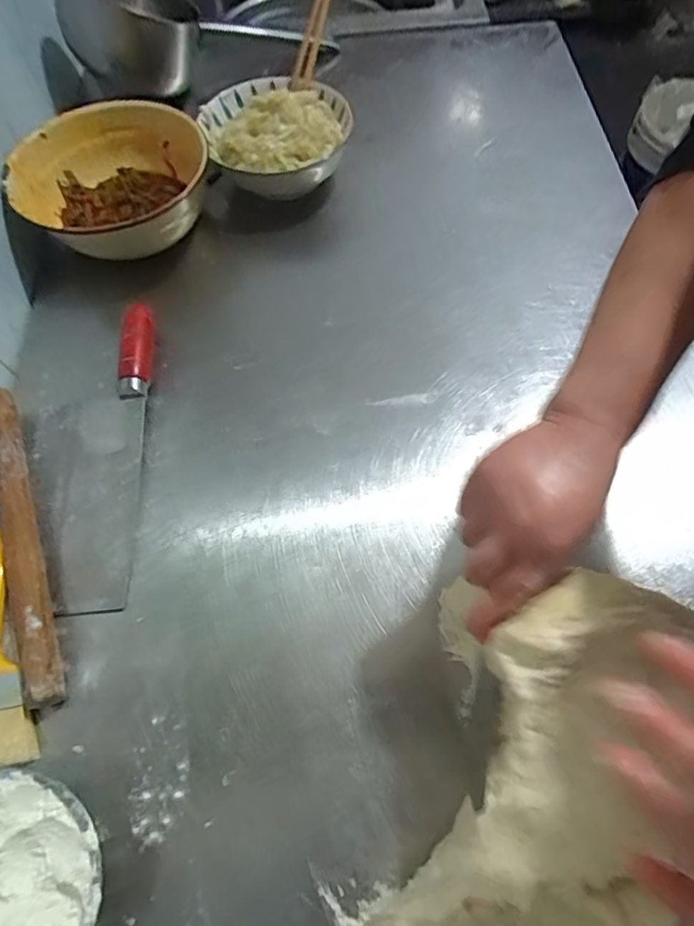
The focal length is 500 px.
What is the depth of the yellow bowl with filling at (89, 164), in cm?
55.9
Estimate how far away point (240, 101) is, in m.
0.56
